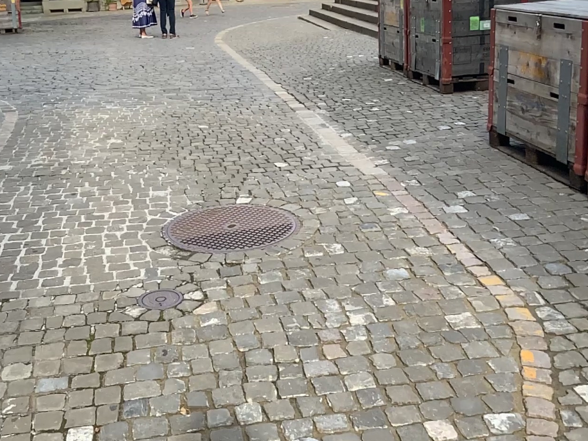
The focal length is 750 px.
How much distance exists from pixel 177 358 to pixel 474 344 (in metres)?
1.06

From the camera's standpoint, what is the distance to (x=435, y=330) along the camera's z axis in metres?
2.85

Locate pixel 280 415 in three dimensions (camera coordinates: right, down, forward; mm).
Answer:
(-45, 605, 2381)

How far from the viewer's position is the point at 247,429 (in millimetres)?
2317

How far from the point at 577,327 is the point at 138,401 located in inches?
63.0

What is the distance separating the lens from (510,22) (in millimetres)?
4773

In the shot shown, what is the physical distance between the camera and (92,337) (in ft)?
9.31

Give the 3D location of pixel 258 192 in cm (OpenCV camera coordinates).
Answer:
(-21, -16, 440)

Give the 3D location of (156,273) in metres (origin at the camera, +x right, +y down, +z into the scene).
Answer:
(-0.62, 0.24, 3.37)

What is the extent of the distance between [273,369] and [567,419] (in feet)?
3.06

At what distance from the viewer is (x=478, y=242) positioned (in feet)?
11.9

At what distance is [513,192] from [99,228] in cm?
229

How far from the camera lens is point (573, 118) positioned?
4243 mm

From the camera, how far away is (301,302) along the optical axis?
309cm

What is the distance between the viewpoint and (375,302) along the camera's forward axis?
307 centimetres

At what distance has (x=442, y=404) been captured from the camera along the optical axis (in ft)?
7.95
